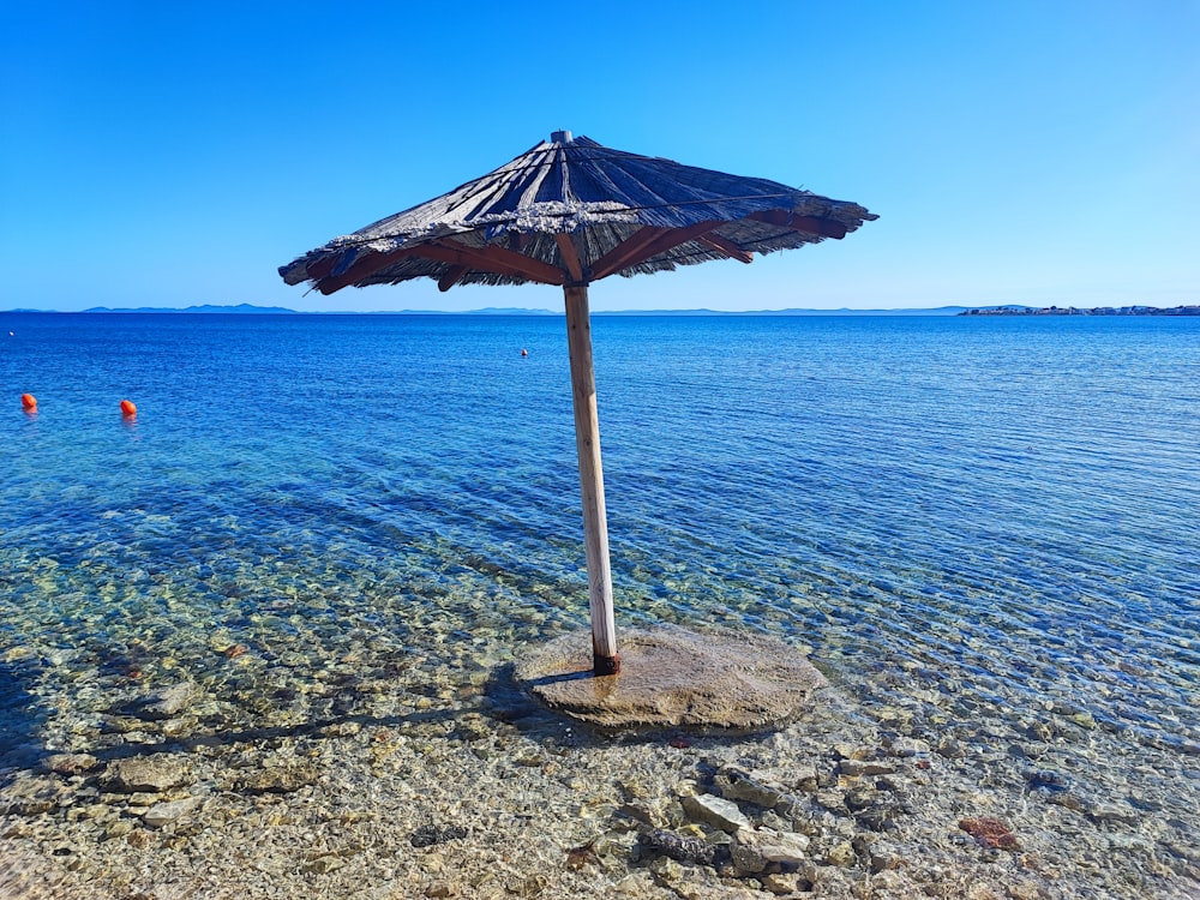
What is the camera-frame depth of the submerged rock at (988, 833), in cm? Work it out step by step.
Opposite edges: (959, 828), (1015, 836)
Real size across the view ~ 34.3 cm
Apparent size = sqrt((1015 - 959)**2 + (836 - 828)**2) = 57 px
Focal length ~ 750 px
Depth = focal length * real size / apparent size = 750 * 34.3 / 57 = 451.3 cm
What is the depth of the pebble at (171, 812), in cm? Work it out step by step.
Opposite edges: (143, 821), (199, 799)
Real size across the view ~ 38.4 cm
Apparent size = sqrt((199 - 143)**2 + (821 - 799)**2) = 60 px
Depth = focal length * real size / apparent size = 750 * 38.4 / 60 = 480.0 cm
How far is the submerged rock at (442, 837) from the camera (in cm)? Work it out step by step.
Opposite edges: (410, 839), (467, 829)
Real size across the view ~ 35.2 cm
Apparent size = sqrt((467 - 410)**2 + (839 - 829)**2) = 58 px
Depth = focal length * real size / apparent size = 750 * 35.2 / 58 = 455.2 cm
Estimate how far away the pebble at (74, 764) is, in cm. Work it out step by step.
Opposite edges: (43, 764), (97, 763)
Real size across the view ~ 38.6 cm
Apparent size = sqrt((97 - 43)**2 + (764 - 763)**2) = 54 px
Depth = focal length * real size / apparent size = 750 * 38.6 / 54 = 536.1 cm
